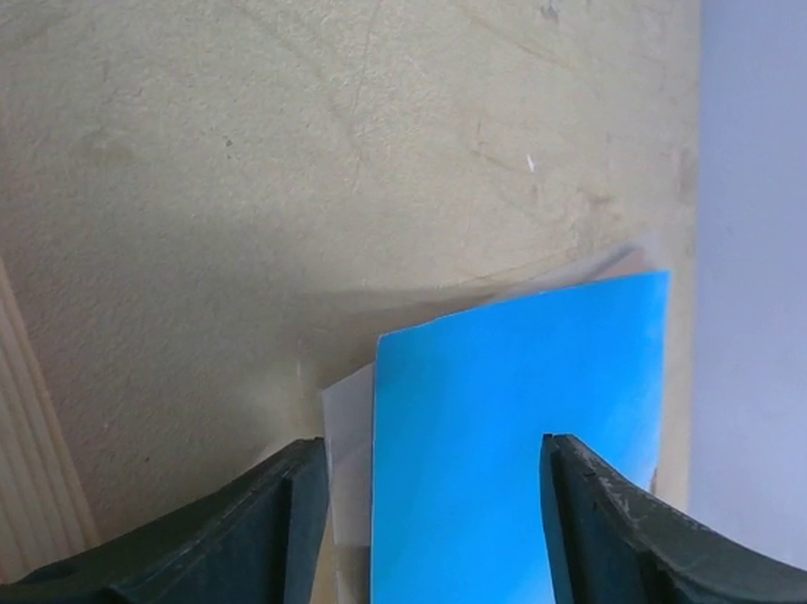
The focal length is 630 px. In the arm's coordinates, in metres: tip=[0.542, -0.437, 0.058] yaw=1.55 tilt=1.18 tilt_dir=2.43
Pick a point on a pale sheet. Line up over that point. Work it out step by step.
Pale sheet: at (343, 425)
Where the gripper would land: (327, 432)
Error right in the image ≈ 0.006 m
Error up in the image ≈ 0.001 m
Image right, in the arm's axes = (cos(yaw), sin(yaw)) = (cos(1.55), sin(1.55)) = (0.021, 1.000)
Image up, in the arm's axes = (-sin(yaw), cos(yaw)) = (-1.000, 0.021)
Move = error right · image right + error up · image up = 0.006 · (0.021, 1.000) + 0.001 · (-1.000, 0.021) = (-0.001, 0.006) m
New position = tip + move = (0.542, -0.437) + (-0.001, 0.006) = (0.541, -0.431) m
Distance to move = √((-0.001)² + 0.006²) = 0.006 m
Lined up before the move (within 0.02 m)? 0.006 < 0.02, so yes
